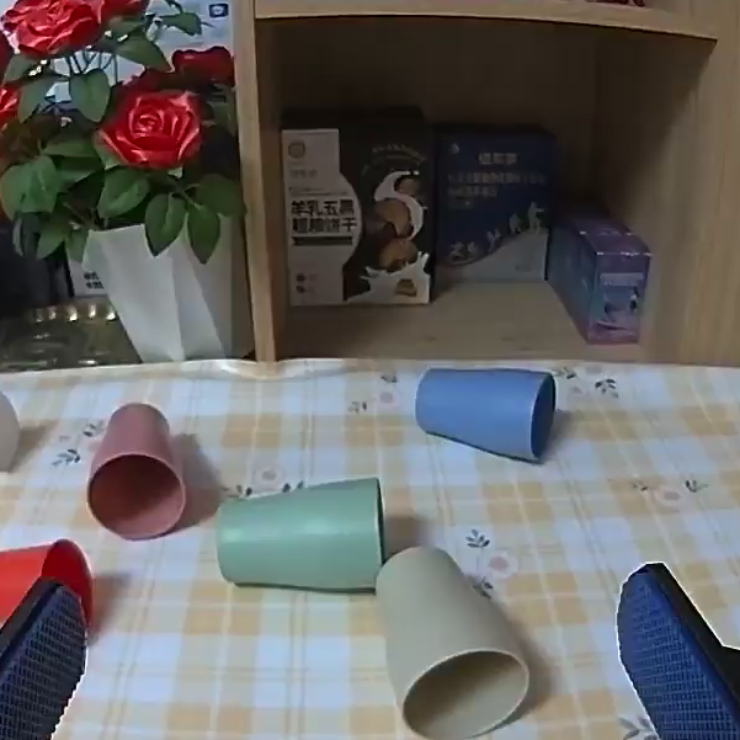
Operator: If you stuck a marker halfway between the beige cup at <477, 697> and the teal cup at <319, 536>, which side of the marker would the beige cup at <477, 697> be on, right or left?
Robot: right
Operator: Were the beige cup at <477, 697> swapped with the teal cup at <319, 536>, would the beige cup at <477, 697> move toward the right side of the frame?
Robot: no
